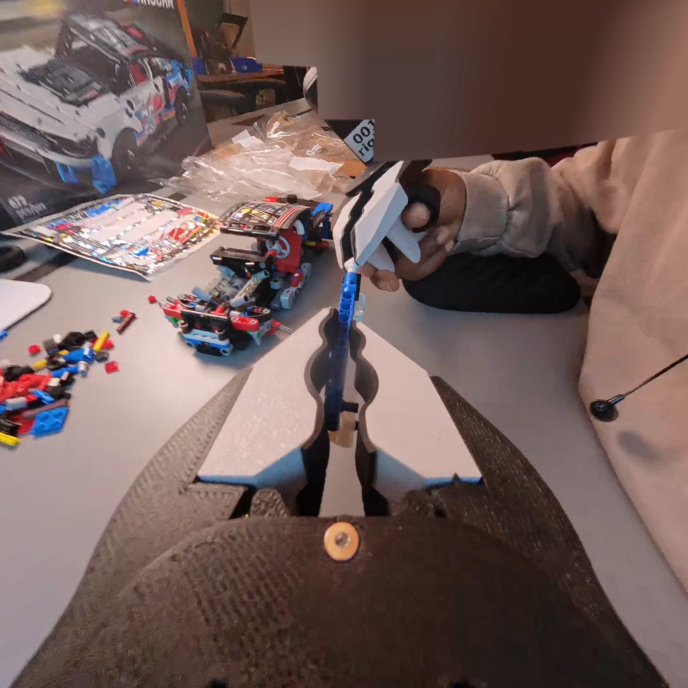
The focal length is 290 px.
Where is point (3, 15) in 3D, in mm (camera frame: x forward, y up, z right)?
(312, 356, -368)

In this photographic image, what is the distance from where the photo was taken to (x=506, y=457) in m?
0.069

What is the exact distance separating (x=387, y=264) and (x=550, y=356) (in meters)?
0.163

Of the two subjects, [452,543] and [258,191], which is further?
[258,191]

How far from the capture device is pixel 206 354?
0.245 m

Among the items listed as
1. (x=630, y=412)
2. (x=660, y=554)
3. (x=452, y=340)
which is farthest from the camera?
(x=452, y=340)

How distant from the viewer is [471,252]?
328mm

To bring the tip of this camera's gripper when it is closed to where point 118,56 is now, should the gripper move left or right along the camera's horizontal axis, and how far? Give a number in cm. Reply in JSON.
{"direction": "left", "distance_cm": 32.4}

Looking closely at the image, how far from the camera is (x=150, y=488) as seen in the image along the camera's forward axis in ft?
0.202

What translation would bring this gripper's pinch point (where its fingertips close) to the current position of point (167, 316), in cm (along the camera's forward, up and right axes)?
(9.8, 0.9, -15.3)

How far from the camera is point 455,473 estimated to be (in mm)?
65

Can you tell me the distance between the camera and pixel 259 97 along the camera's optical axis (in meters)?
3.473

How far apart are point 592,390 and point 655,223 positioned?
0.398 feet

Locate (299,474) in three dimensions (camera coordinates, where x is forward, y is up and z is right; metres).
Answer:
(0.069, -0.031, -0.011)

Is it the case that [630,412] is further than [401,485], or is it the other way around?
[630,412]

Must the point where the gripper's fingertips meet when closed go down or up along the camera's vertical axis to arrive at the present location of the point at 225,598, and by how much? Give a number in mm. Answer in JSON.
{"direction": "down", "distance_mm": 53}

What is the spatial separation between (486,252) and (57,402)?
1.334ft

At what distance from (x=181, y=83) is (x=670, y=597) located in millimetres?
818

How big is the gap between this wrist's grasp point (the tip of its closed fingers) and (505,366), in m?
0.166

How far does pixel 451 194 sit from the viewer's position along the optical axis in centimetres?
24.8

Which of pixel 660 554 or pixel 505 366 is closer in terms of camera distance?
pixel 660 554

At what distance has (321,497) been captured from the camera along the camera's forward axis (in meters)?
0.167

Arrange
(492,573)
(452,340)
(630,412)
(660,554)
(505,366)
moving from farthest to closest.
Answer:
(452,340), (505,366), (630,412), (660,554), (492,573)

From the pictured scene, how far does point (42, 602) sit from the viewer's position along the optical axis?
133 millimetres

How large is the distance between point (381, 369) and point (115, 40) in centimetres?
63.1

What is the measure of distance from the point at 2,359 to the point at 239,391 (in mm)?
287

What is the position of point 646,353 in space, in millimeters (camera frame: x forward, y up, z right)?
(185, -6, 194)
